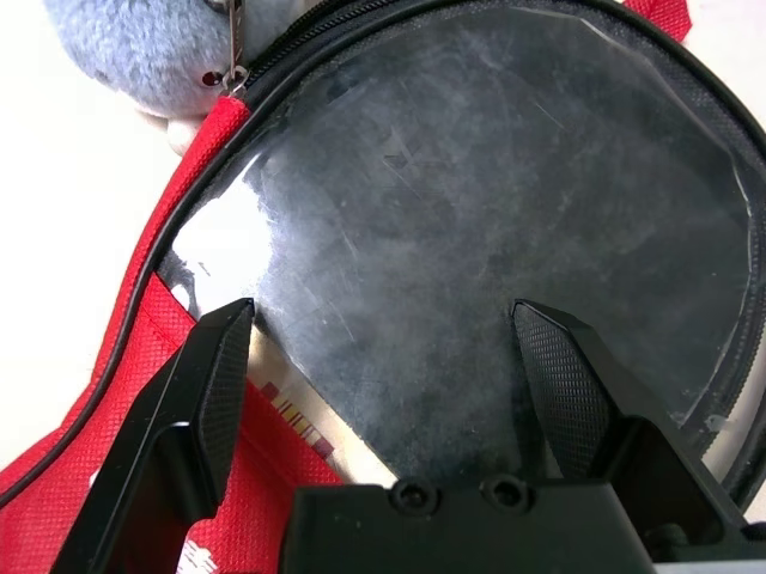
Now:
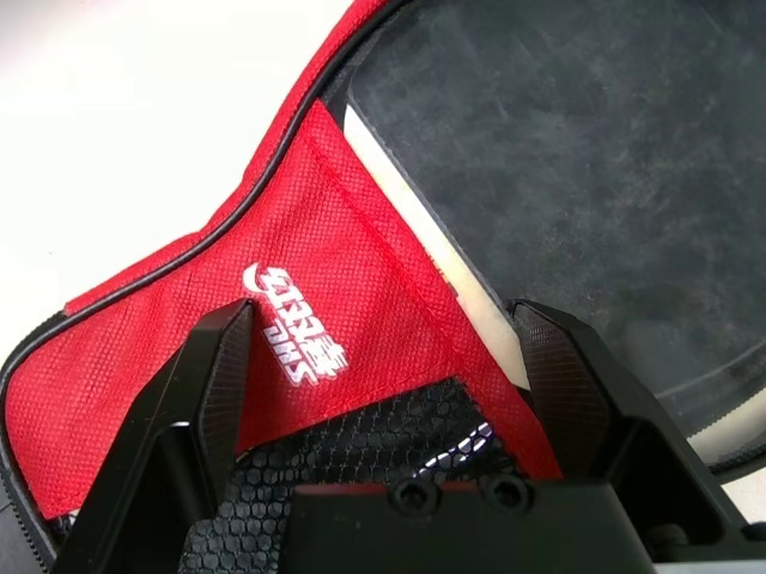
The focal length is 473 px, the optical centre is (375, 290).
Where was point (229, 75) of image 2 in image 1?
[77, 245]
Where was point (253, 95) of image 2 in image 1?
[103, 262]
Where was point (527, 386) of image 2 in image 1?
hidden
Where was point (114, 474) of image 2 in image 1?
on the gripper
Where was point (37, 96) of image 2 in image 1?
out of view
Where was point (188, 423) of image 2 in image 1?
on the gripper
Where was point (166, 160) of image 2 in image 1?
[20, 344]
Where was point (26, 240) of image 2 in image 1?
out of view
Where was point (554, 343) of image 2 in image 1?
on the gripper
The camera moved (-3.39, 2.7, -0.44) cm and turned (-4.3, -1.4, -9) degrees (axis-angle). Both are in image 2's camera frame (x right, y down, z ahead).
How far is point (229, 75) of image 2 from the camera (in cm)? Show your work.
Same point in image 1: (77, 245)
Lens distortion: small
Corrected for the turn = (77, 245) rotated by (4.3, 1.4, 9) degrees = (102, 165)
Shift in x = 102 - 229 = -127 px
Pixels from centre = 102 - 375 = -273 px
Depth = (focal length * move right - pixels from centre * move ahead) / shift = (473 * (-3.39) - (-273) * (-0.44)) / (-127) = (-1603.47 - 120.12) / (-127) = -1723.59 / (-127) = 13.6 cm
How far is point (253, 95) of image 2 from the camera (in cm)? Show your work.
Same point in image 1: (103, 262)
Lens distortion: small
Corrected for the turn = (103, 262) rotated by (4.3, 1.4, 9) degrees = (126, 186)
Shift in x = 126 - 253 = -127 px
Pixels from centre = 126 - 375 = -249 px
Depth = (focal length * move right - pixels from centre * move ahead) / shift = (473 * (-3.39) - (-249) * (-0.44)) / (-127) = (-1603.47 - 109.56) / (-127) = -1713.03 / (-127) = 13.5 cm
